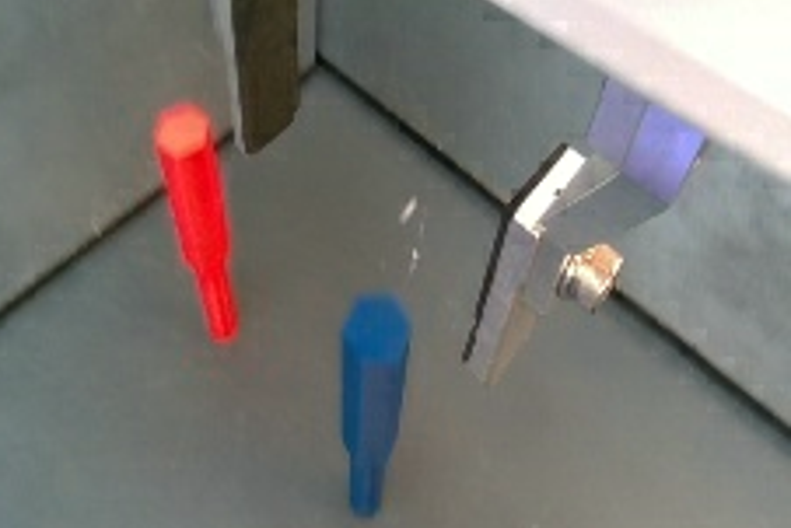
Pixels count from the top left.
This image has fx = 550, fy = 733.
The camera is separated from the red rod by 23.6 cm.
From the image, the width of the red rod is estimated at 2.1 cm.
